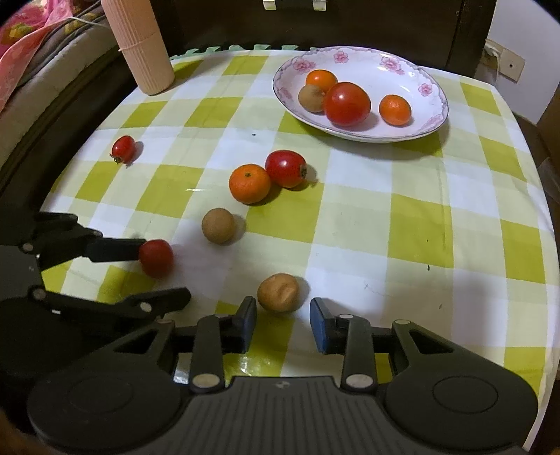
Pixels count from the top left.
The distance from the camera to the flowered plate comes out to 25.2 centimetres.
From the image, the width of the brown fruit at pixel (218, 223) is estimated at 2.6 centimetres.
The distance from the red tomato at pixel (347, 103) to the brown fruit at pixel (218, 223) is 14.7 centimetres.
